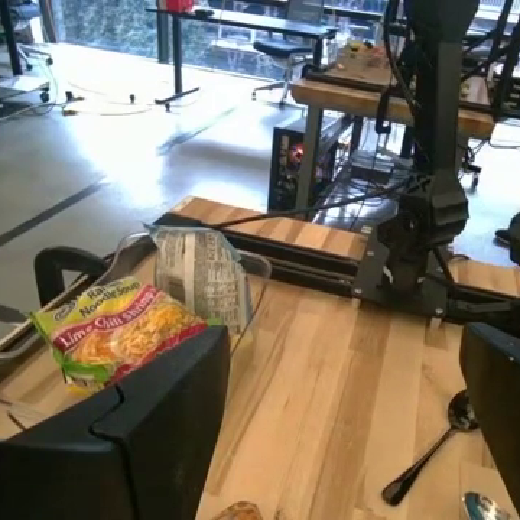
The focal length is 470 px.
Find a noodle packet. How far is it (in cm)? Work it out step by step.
Position in the image: (123, 324)
Opposite edges: (54, 358), (168, 294)
Size in pixels = √((168 − 54)² + (358 − 294)²) = 131 px
Physical size ≈ 11.5 cm
Distance = focal length × physical size / size in pixels = 470 × 11.5 / 131 = 41.3 cm
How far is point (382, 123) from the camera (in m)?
1.793
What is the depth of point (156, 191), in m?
2.847
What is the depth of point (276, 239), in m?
0.755
